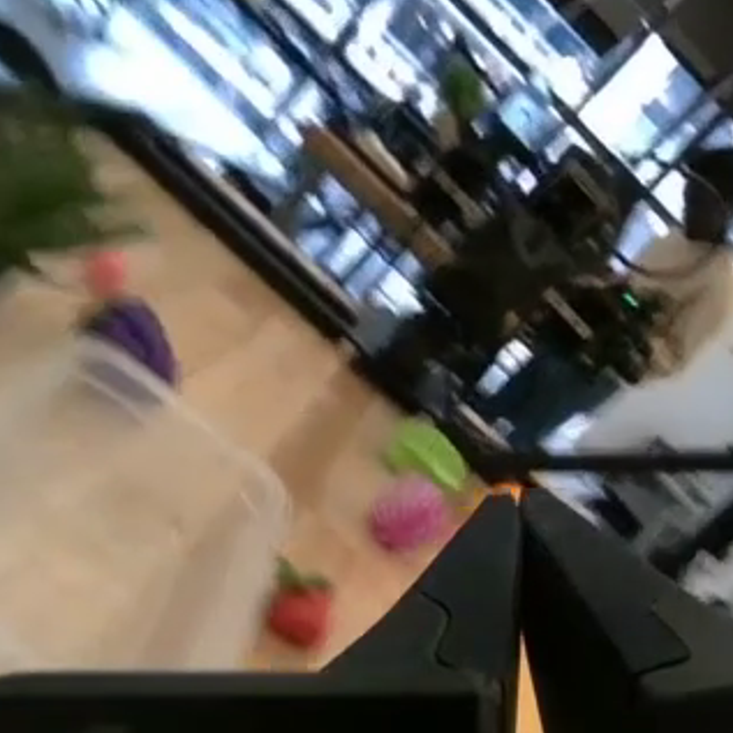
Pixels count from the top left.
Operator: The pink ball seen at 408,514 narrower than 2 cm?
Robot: no
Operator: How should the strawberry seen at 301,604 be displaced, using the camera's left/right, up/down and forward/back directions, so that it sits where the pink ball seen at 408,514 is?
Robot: 4.4 cm right, 2.1 cm up, 14.3 cm forward
